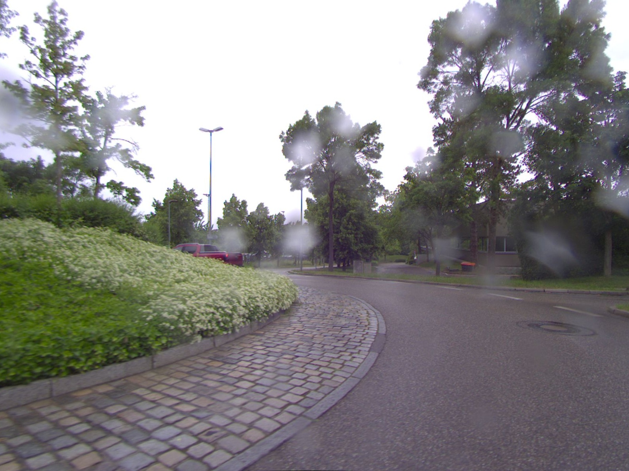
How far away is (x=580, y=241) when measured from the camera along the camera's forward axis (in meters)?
22.9

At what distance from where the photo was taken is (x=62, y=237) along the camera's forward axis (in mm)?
6795

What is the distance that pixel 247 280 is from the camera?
679 cm

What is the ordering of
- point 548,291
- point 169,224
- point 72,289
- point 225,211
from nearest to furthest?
point 72,289 → point 548,291 → point 169,224 → point 225,211

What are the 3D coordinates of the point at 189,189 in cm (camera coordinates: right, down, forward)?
(-1257, -448, 3893)

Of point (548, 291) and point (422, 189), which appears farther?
point (422, 189)

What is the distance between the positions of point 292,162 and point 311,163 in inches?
75.8

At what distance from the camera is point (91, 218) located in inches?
362

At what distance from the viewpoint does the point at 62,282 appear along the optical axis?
208 inches

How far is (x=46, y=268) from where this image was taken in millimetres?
5463

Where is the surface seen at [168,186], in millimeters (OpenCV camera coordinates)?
(-14410, -4671, 38031)

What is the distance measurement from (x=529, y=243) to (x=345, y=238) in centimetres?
1311

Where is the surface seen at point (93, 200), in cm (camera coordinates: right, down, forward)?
(-606, -91, 1059)

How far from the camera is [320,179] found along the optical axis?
919 inches

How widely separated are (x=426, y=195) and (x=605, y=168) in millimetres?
9867

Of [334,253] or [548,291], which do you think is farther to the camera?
[334,253]

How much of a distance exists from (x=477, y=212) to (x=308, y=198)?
17469 mm

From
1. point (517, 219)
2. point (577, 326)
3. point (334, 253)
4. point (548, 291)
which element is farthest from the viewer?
point (334, 253)

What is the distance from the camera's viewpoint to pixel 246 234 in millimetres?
49254

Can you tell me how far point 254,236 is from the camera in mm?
57469

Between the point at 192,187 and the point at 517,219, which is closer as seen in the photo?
the point at 517,219

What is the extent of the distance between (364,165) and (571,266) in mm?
13599

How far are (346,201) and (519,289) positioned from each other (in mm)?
21073
